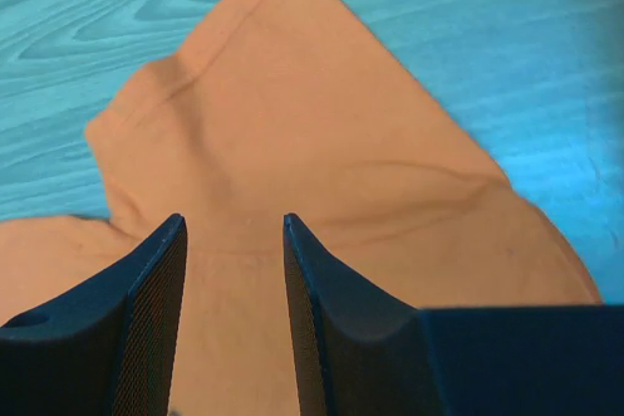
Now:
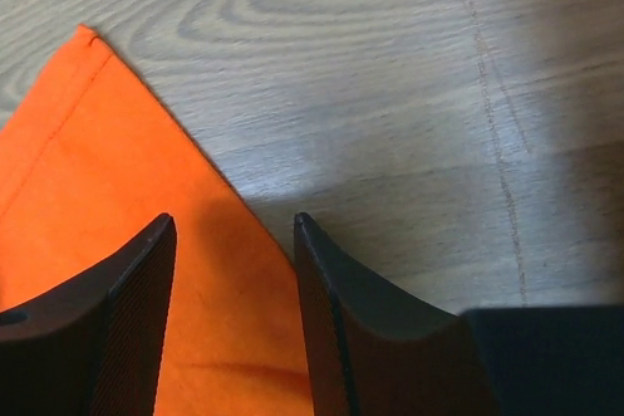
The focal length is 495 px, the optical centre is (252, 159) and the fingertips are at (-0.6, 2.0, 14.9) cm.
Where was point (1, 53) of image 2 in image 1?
out of view
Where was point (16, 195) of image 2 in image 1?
[216, 58]
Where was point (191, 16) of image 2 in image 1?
out of view
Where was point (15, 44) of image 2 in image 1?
out of view
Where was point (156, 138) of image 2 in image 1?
[327, 14]
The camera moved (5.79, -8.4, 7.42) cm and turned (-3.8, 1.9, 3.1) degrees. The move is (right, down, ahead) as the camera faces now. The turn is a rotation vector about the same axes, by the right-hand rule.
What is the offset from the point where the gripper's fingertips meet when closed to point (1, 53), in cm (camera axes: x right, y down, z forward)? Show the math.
Match in image 1: out of view, so can't triangulate
Depth by eye ≈ 19.1 cm
Right of the camera = (x - centre x) * depth / focal length = (1 - 252) * 19.1 / 495 = -9.7 cm
Down from the camera = (y - centre y) * depth / focal length = (53 - 159) * 19.1 / 495 = -4.1 cm
From the fingertips = (right, down, depth) - fingertips = (-9.7, -4.1, 19.1) - (-0.6, 2.0, 14.9) = (-9.1, -6.1, 4.2) cm
Between the fingers? no
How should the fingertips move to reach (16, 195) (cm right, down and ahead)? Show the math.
Match in image 1: (216, 58)
Lens distortion: small
Without the rotation = (216, 58) rotated by (3.8, -1.9, -3.1) degrees = (192, 26)
Disparity in x = 192 - 16 = 176 px
Pixels from centre = 192 - 252 = -60 px
Depth = (focal length * move right - pixels from centre * move ahead) / disparity = (495 * 5.79 - (-60) * 7.42) / 176 = (2866.05 - (-445.2)) / 176 = 3311.25 / 176 = 18.8 cm
Right of the camera = (x - centre x) * depth / focal length = (16 - 252) * 18.8 / 495 = -9.0 cm
Down from the camera = (y - centre y) * depth / focal length = (195 - 159) * 18.8 / 495 = 1.4 cm
From the fingertips = (right, down, depth) - fingertips = (-9.0, 1.4, 18.8) - (-0.6, 2.0, 14.9) = (-8.4, -0.6, 3.9) cm
Between the fingers? no
